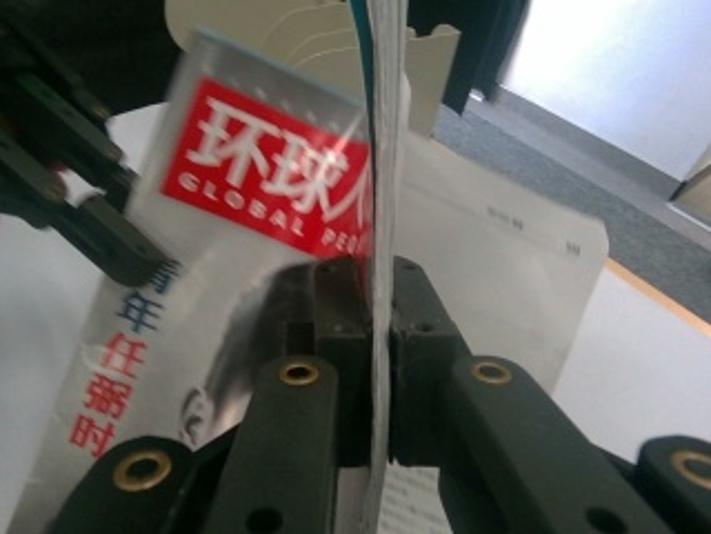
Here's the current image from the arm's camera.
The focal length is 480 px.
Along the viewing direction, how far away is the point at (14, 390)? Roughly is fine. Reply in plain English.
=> Maybe 28 cm.
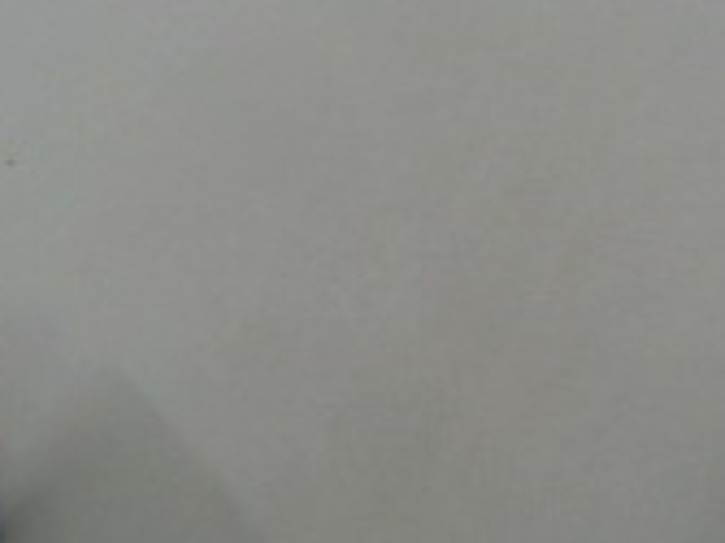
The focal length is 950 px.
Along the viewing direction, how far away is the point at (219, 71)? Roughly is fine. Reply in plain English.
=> Maybe 12 cm.
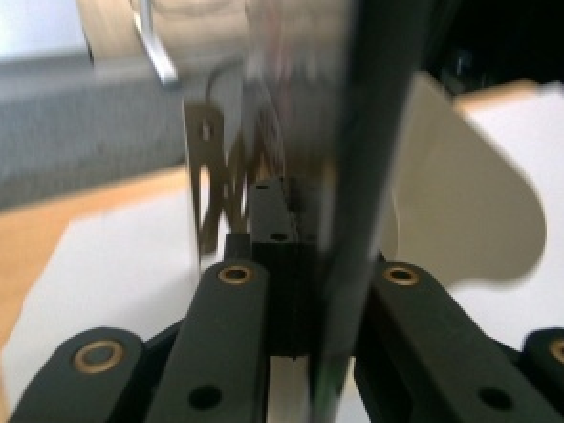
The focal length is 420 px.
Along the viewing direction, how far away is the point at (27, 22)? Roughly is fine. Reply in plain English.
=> Maybe 139 cm.
